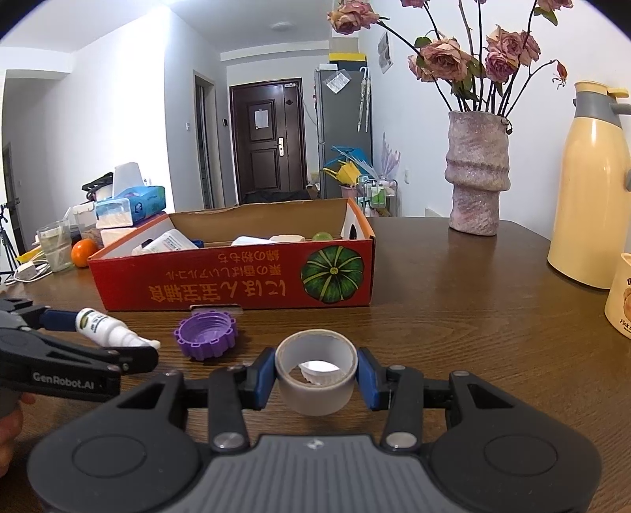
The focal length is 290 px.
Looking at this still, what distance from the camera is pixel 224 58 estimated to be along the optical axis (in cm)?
339.3

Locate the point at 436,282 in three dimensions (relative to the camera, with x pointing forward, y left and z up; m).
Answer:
(0.336, -0.145, 0.003)

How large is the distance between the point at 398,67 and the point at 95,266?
2.107 meters

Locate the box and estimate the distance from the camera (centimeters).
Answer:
(236,284), 28.3 centimeters

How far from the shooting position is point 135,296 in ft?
0.953

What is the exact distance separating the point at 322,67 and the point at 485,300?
3078 millimetres

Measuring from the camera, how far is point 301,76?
3.744 meters

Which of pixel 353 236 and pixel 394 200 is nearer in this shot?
pixel 353 236

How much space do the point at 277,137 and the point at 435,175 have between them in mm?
3664

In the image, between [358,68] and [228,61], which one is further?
[228,61]

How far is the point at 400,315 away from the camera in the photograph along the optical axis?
27.5 cm

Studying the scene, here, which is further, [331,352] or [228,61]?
[228,61]

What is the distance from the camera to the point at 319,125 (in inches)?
106.83

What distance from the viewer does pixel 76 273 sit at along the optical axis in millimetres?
442

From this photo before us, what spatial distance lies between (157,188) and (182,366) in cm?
46.3

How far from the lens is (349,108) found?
8.543 feet

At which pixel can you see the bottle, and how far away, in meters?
[106, 327], 0.184 meters

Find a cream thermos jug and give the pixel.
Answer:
(592, 189)

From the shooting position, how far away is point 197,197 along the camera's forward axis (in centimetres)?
317.0

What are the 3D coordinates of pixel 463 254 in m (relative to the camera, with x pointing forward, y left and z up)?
(0.420, -0.231, 0.049)
